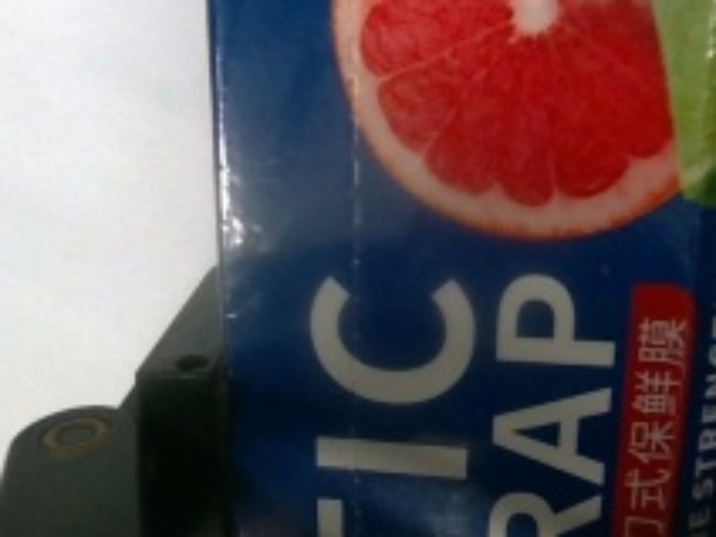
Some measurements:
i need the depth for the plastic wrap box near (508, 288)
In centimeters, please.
Estimated at 6.6 cm.
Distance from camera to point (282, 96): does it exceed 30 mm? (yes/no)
Yes.
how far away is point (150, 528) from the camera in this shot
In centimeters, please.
6.1 cm from the camera.
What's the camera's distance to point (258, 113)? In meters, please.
Somewhere near 0.067 m.
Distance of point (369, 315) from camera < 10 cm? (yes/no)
Yes.
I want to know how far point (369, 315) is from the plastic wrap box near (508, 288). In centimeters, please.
Roughly 1.3 cm.
